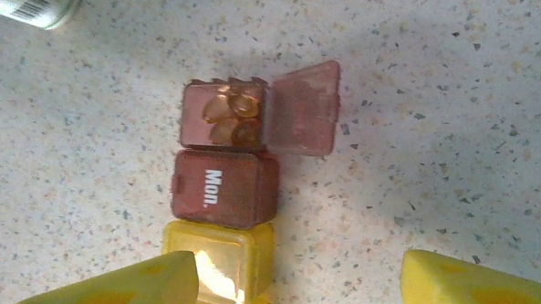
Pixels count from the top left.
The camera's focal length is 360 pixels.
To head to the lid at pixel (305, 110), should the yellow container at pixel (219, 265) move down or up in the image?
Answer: up
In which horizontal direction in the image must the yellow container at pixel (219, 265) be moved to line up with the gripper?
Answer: right
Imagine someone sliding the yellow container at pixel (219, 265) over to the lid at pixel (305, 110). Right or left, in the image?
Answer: right
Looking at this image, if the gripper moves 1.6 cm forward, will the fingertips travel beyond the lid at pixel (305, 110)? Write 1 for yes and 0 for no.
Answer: 0
